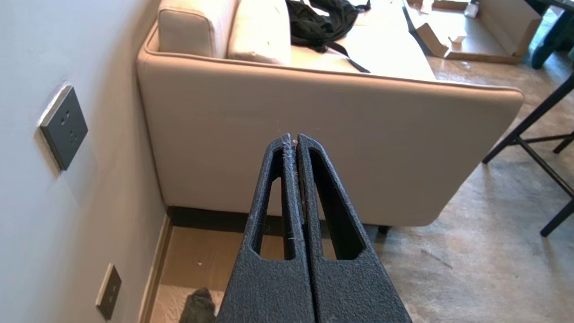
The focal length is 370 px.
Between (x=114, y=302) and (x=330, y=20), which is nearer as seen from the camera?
(x=114, y=302)

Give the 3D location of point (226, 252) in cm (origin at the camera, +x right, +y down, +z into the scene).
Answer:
(-19.8, 29.7, 119.3)

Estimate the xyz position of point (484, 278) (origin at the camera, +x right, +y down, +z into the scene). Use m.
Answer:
(0.653, 0.391, 1.262)

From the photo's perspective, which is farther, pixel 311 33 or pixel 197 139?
pixel 311 33

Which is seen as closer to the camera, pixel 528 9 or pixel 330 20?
pixel 330 20

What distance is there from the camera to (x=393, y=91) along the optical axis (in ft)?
2.601

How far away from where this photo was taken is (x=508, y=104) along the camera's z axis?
32.47 inches

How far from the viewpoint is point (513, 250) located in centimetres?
135.4

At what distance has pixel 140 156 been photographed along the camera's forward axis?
32.91 inches

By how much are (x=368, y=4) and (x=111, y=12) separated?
1276 mm

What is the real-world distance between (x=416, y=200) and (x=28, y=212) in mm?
945

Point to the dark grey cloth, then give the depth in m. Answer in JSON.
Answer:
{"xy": [198, 322], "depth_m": 0.988}

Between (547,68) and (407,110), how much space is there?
1941mm

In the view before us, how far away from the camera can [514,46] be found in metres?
2.254

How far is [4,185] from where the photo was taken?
364 millimetres

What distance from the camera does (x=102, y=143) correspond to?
611 millimetres

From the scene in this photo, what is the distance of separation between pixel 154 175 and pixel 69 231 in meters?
0.473

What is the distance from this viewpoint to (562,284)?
1291 mm
